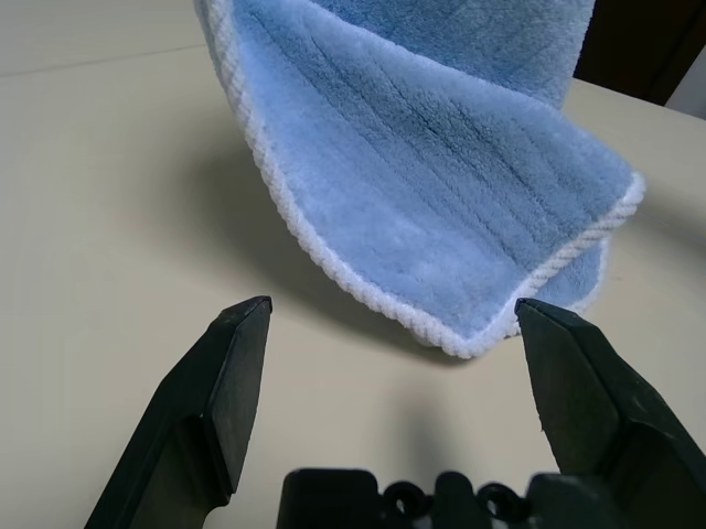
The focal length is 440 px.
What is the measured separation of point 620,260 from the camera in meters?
0.30

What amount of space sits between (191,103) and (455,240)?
0.26m

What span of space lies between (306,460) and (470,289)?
4.32 inches

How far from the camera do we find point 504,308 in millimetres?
213

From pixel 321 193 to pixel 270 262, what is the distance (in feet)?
0.18

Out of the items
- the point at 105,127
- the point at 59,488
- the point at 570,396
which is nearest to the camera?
the point at 570,396

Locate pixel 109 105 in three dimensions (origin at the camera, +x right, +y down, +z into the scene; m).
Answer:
(-0.184, -0.124, 0.329)

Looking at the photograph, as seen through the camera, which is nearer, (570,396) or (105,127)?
(570,396)

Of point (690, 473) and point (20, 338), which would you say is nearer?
point (690, 473)

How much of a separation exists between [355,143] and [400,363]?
10.3 cm

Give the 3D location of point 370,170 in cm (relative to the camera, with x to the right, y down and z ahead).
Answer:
(0.8, -4.6, 20.6)

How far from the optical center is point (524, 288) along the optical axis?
8.61 inches

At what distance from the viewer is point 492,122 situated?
0.649 feet

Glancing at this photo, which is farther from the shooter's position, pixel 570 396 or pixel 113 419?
pixel 113 419

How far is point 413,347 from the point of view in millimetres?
205

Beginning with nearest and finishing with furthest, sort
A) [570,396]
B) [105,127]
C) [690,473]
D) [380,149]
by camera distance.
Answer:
1. [690,473]
2. [570,396]
3. [380,149]
4. [105,127]

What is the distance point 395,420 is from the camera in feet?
0.57

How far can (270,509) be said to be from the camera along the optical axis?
0.14 metres

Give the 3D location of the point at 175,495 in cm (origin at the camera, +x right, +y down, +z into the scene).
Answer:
(-2.9, 3.7, 7.2)

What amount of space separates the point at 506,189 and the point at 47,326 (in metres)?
0.21

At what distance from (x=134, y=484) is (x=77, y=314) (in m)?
0.15

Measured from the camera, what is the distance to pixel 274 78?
0.18m

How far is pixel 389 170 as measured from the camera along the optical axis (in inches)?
8.19
